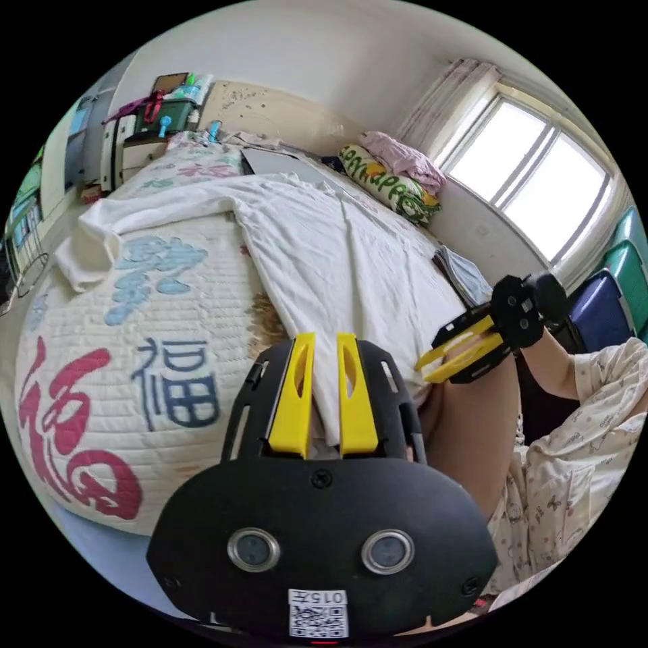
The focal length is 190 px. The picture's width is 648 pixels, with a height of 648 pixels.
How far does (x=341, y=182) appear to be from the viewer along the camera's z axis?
1.575m

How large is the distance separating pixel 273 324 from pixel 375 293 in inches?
10.65

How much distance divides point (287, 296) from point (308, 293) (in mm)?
47

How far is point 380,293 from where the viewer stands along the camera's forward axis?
0.473m

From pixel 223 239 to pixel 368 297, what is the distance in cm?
38.9

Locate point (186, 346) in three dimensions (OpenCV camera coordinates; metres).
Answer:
(-0.207, 0.024, 0.237)

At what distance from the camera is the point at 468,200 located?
166.3 cm

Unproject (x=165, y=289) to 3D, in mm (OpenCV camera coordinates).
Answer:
(-293, -74, 269)

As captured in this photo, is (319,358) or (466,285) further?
(466,285)

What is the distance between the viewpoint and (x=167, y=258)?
12.00 inches

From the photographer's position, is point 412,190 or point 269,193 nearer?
point 269,193

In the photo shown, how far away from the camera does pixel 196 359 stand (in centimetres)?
23.4

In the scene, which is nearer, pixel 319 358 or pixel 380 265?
pixel 319 358

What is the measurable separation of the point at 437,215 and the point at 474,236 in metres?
0.605

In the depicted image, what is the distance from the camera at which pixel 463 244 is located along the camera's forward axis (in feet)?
6.182

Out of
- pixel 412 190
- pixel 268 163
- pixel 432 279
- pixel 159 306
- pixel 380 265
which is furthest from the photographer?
pixel 412 190

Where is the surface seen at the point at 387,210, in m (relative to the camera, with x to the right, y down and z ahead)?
(0.610, -1.191, 1.624)

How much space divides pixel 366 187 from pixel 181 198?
7.213 feet

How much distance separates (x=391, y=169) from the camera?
1.646 m

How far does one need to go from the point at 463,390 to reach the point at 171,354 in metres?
0.577

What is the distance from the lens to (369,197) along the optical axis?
66.15 inches

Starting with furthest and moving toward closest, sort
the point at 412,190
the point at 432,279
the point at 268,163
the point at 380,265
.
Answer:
the point at 412,190 > the point at 268,163 > the point at 432,279 > the point at 380,265

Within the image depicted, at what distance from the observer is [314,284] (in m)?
0.401
